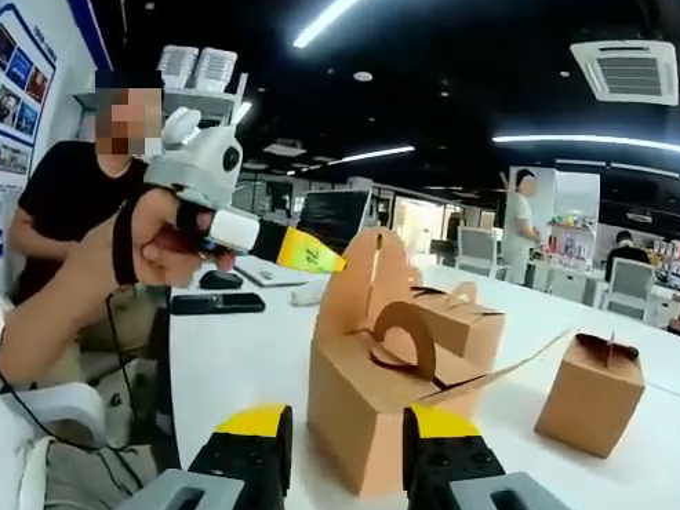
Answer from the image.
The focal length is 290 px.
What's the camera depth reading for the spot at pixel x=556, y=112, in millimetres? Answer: 2376 mm.
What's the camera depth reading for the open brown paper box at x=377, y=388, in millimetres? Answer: 155 mm.
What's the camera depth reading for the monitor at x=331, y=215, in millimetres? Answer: 887 mm.
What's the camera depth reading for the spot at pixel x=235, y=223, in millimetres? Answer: 184 mm.
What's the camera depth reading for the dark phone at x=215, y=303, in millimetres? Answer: 474 mm.
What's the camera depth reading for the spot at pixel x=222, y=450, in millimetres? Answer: 66 mm.
